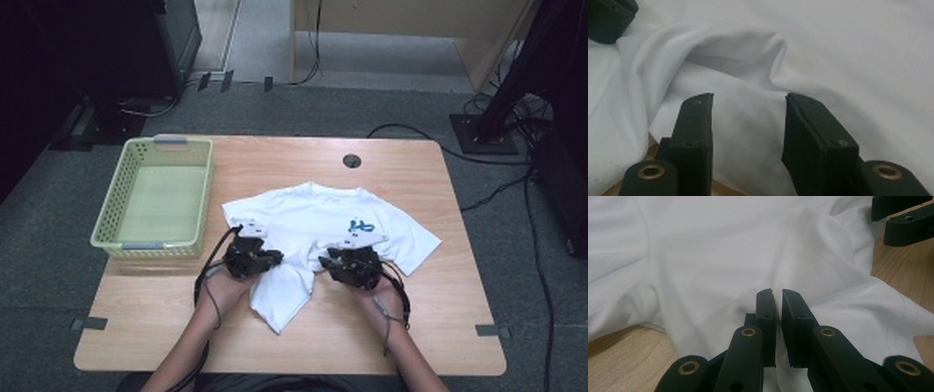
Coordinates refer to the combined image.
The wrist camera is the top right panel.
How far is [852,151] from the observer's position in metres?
0.08

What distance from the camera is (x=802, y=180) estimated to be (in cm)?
8.8

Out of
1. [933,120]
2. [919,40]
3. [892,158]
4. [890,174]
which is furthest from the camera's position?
[919,40]

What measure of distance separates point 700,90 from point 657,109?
20mm

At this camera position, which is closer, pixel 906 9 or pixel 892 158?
pixel 892 158

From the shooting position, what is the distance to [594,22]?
161 mm

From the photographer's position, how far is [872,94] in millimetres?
160

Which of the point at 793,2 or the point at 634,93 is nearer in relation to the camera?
the point at 634,93

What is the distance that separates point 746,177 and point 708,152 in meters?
0.04

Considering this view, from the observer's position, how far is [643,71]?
0.453 feet

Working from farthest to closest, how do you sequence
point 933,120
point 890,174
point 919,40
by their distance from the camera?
point 919,40 > point 933,120 > point 890,174

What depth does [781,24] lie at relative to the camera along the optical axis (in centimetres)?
18.3

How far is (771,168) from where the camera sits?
11.0cm

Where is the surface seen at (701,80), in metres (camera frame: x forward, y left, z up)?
(0.136, 0.026, 0.008)

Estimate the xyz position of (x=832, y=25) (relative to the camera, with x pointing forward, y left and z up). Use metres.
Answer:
(0.184, -0.039, 0.040)

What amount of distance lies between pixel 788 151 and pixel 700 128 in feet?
0.10

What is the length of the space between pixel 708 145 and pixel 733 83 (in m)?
0.06

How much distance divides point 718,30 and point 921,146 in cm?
10.1

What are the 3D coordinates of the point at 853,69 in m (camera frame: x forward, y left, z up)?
(0.167, -0.046, 0.014)

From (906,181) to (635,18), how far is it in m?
0.17

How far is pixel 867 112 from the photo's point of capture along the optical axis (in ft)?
0.48

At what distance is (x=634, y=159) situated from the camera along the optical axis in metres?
0.11

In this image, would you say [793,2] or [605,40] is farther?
[793,2]
